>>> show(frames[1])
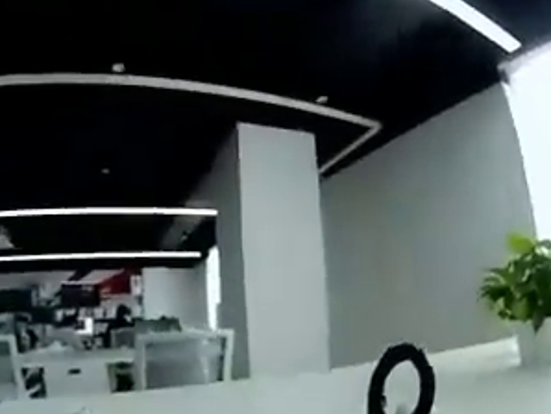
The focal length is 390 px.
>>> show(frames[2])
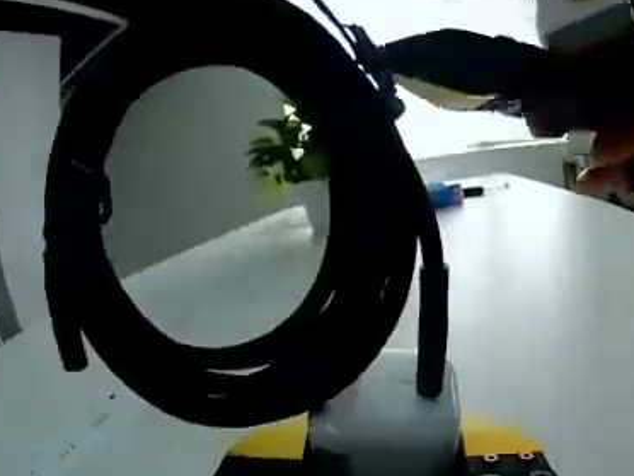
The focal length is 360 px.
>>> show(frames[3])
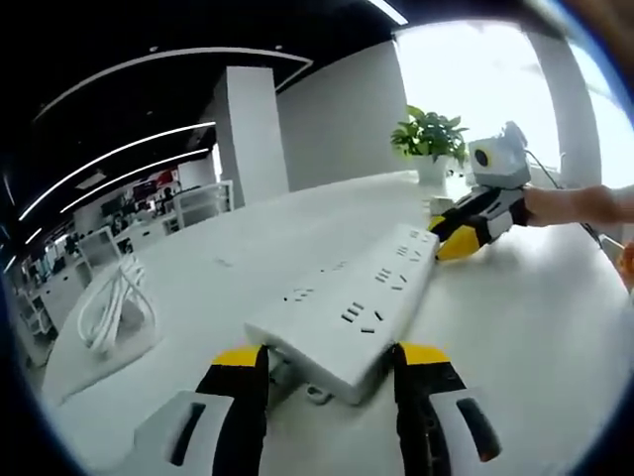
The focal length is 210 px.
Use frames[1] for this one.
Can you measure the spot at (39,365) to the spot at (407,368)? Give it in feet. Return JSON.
{"result_ft": 6.8}

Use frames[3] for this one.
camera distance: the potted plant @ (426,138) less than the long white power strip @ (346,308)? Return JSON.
{"result": false}

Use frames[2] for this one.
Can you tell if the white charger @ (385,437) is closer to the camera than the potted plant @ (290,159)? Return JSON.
{"result": true}

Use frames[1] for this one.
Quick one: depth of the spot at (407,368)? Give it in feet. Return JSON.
{"result_ft": 3.3}

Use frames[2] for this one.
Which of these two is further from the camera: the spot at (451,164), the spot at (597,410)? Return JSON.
{"result": "spot at (451,164)"}

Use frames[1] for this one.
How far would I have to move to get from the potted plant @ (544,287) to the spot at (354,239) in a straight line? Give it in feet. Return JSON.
{"result_ft": 10.0}

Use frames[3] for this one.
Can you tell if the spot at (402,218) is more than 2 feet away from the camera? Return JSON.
{"result": false}

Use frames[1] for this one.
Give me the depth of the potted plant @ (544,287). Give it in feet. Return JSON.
{"result_ft": 2.7}

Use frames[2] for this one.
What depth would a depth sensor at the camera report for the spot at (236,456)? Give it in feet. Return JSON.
{"result_ft": 0.3}

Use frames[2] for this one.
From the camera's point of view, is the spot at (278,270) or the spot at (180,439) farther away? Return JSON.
{"result": "spot at (278,270)"}

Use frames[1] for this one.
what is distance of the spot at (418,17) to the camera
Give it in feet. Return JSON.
{"result_ft": 7.8}

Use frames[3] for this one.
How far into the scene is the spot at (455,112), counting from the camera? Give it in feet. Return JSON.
{"result_ft": 5.0}

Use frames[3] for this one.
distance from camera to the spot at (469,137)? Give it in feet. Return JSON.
{"result_ft": 5.1}

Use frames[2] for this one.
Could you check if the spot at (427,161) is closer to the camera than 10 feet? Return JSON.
{"result": true}

